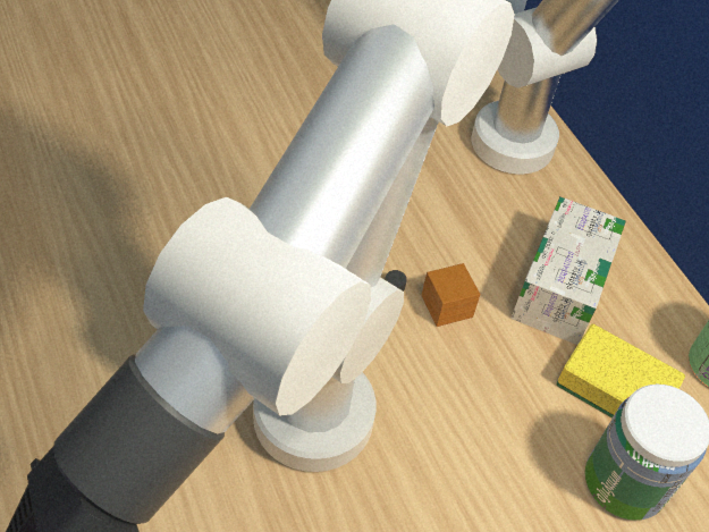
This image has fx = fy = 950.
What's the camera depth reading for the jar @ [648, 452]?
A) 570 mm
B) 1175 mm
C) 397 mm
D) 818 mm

D) 818 mm

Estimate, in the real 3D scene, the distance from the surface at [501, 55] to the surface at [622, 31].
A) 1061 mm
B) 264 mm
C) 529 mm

A) 1061 mm

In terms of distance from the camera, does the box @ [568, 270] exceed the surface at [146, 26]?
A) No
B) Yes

A) No

